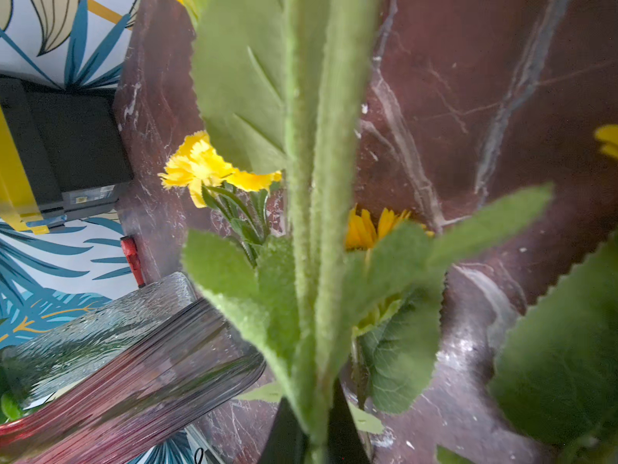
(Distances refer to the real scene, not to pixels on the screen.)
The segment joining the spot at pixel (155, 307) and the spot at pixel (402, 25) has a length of 418 millimeters.
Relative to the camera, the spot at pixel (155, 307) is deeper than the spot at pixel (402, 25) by 266 millimeters.
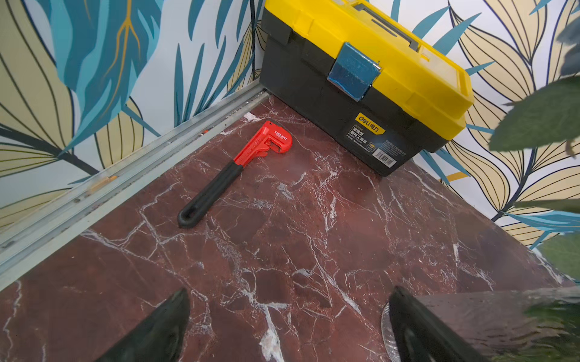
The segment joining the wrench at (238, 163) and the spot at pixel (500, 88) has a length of 495 millimeters.
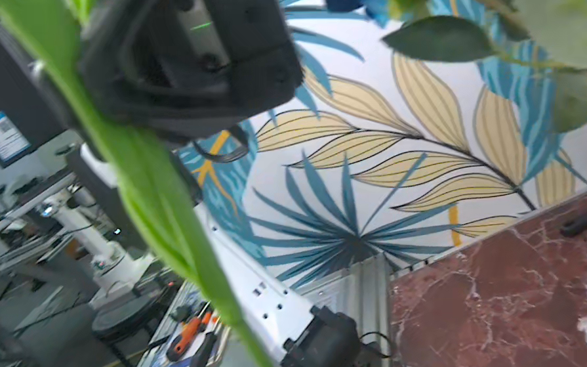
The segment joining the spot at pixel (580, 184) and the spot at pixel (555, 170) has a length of 56 millimeters.
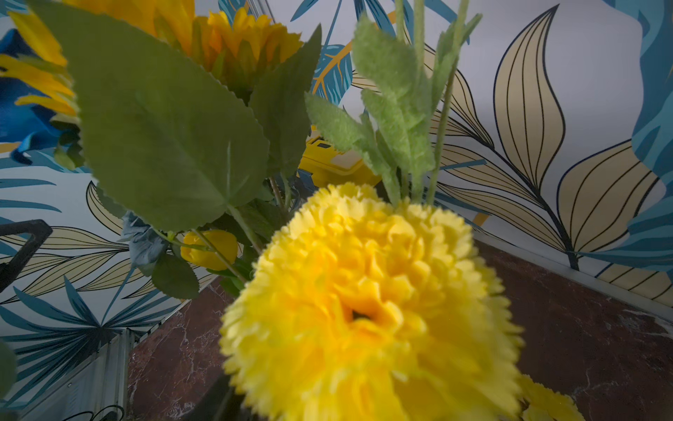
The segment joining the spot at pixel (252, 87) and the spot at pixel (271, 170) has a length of 48 millimeters.
